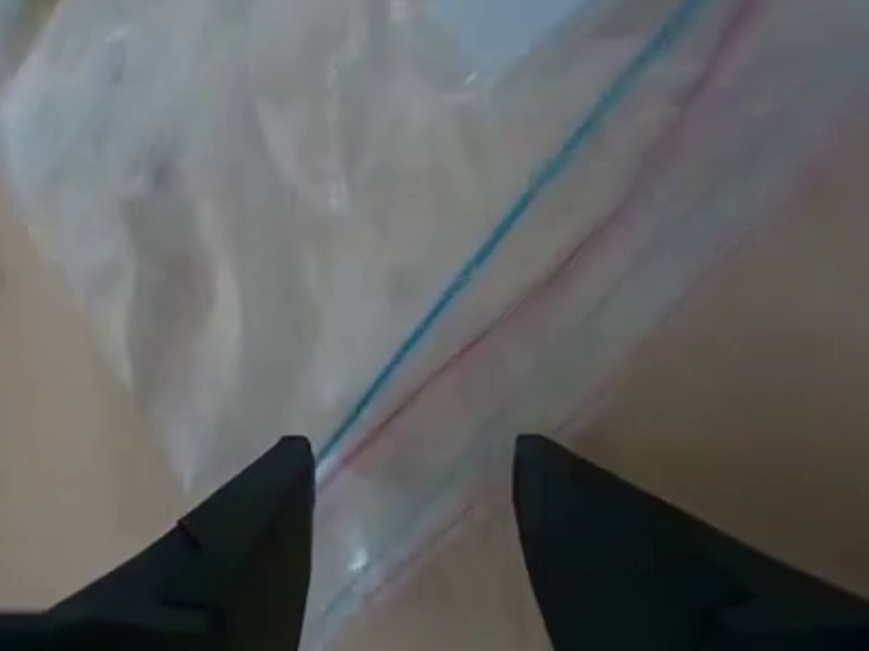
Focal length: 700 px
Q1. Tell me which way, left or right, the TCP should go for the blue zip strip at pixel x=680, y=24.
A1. Right.

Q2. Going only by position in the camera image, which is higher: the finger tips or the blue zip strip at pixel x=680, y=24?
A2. The blue zip strip at pixel x=680, y=24.

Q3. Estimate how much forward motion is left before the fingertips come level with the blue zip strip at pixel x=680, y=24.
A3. Roughly 0.9 in.

